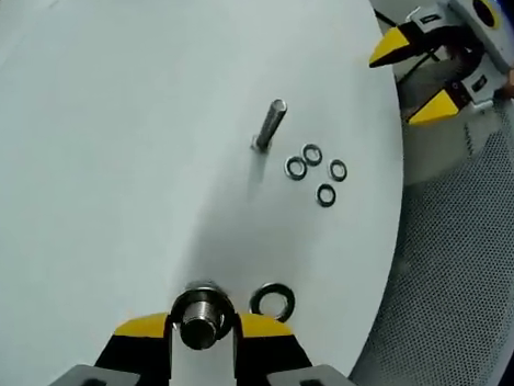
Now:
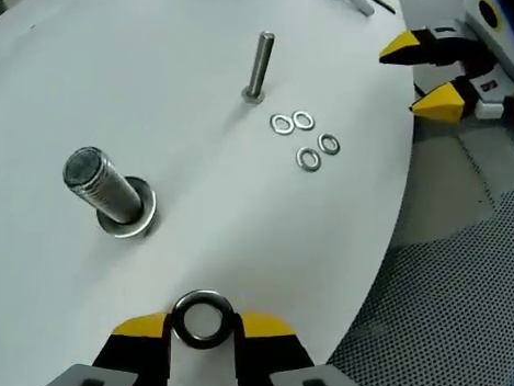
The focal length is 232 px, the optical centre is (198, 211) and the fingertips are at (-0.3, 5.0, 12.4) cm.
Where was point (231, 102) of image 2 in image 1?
[245, 159]
